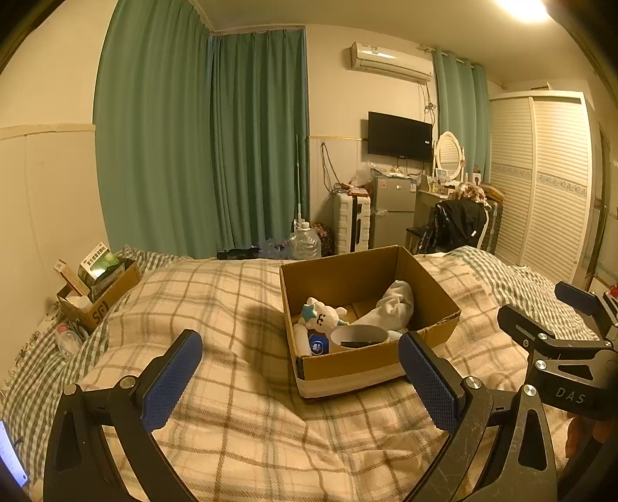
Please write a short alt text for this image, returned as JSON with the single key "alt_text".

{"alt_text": "Gripper jaws in front of an open cardboard box on a plaid bedspread in a bedroom with green curtains"}

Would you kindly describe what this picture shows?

A wide-angle view of a bedroom shows an open cardboard box holding a plush toy and other items on a plaid-covered bed, with dark gripper jaws in the foreground and curtains, furniture and appliances behind.

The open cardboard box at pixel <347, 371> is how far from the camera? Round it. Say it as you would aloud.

Ten inches

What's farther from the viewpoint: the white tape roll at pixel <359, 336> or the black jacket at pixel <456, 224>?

The black jacket

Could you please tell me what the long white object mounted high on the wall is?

An air conditioner

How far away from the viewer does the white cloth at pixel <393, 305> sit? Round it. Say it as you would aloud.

Thirteen inches

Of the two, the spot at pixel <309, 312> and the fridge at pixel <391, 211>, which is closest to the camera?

The spot at pixel <309, 312>

